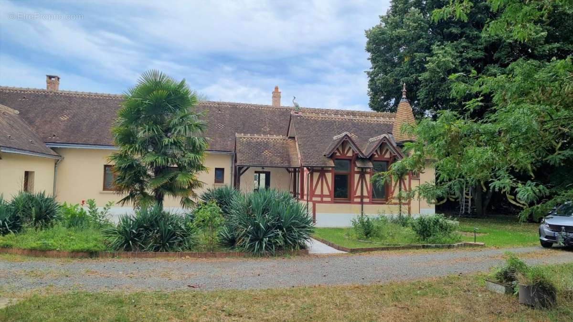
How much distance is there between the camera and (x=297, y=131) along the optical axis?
62.0 feet

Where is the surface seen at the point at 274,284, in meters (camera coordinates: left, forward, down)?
(0.23, 7.32, 2.33)

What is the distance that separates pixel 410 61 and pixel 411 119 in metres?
6.95

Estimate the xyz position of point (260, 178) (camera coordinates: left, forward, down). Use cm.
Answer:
(139, 2064, 92)

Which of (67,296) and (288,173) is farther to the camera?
(288,173)

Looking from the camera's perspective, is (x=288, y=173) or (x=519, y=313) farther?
(x=288, y=173)

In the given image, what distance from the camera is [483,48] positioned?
2306 cm

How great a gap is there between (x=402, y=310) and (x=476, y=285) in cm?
241

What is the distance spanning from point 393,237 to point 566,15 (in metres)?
16.6

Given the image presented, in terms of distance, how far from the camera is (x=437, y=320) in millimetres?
5348

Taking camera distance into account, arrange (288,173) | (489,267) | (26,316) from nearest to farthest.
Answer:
1. (26,316)
2. (489,267)
3. (288,173)

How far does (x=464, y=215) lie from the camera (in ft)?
86.8

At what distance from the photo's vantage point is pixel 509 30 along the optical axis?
5930mm

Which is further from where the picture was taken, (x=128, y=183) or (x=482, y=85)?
(x=128, y=183)

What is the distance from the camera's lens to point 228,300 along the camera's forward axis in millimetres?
6078

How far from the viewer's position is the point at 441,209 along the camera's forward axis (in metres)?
29.4

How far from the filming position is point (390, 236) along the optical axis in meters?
13.1

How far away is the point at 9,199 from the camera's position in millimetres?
14578

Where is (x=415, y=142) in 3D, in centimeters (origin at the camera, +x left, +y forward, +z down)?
(-166, 500, -23)

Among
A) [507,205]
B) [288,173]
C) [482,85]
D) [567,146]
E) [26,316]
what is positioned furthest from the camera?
[507,205]

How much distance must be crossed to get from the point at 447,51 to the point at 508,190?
1911cm

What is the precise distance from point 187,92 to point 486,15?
19.2m

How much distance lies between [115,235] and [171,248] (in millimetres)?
1481
